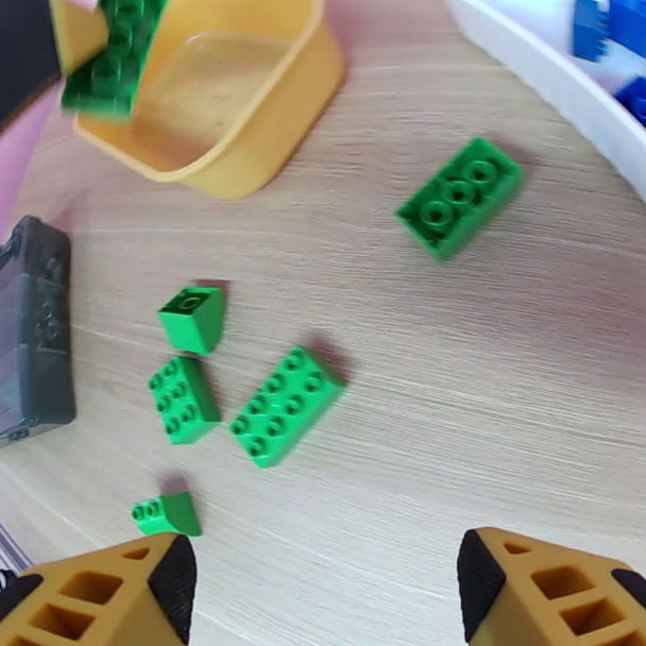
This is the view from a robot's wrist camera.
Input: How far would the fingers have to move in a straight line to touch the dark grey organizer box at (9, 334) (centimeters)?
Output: 36.7 centimeters
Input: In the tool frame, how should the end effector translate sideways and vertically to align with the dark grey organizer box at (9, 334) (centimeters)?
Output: 27.8 centimeters left and 6.2 centimeters down
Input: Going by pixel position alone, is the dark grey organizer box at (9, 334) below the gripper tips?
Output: No
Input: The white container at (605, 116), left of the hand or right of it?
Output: Right
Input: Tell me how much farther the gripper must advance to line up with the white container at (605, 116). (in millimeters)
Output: 115 millimeters
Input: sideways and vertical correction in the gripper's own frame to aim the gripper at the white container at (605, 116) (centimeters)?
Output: 12.3 centimeters right and 10.3 centimeters up
